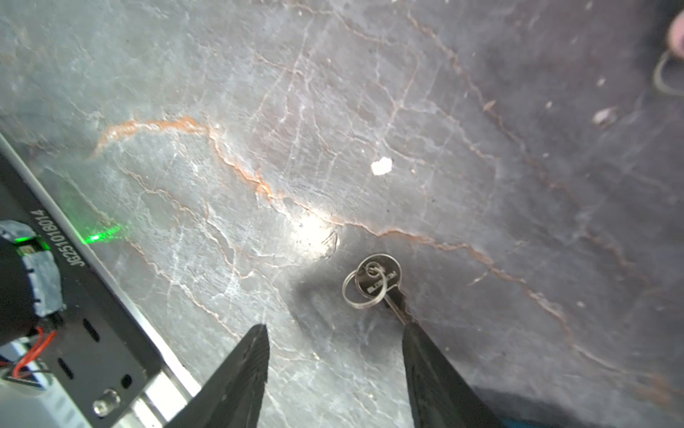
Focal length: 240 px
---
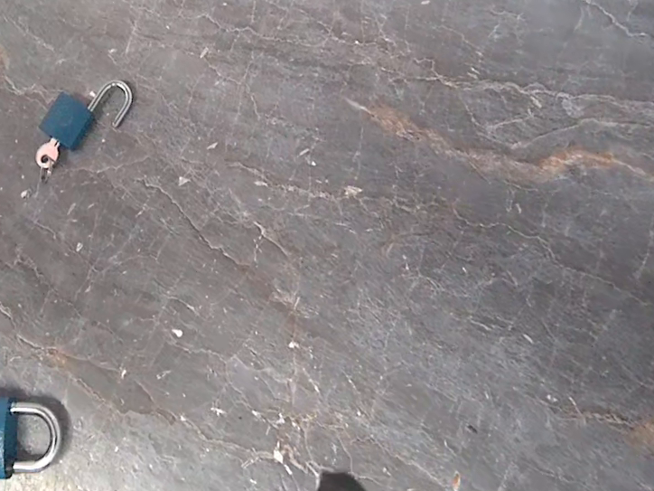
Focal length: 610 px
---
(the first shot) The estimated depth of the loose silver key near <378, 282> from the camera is 10.2 cm.
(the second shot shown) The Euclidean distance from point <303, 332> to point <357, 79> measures 12.8 cm.
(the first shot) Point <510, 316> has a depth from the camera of 9.1 cm.
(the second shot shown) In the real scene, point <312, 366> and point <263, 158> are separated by 10.2 cm, point to point.
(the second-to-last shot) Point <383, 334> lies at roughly 10.5 cm from the camera.
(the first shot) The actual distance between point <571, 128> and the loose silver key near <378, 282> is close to 8.5 cm.
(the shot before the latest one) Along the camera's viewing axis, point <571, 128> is 8.0 cm out.
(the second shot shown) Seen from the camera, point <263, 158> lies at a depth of 32.9 cm.
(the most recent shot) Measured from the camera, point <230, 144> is 32.9 cm away.
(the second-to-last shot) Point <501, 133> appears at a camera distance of 8.5 cm.
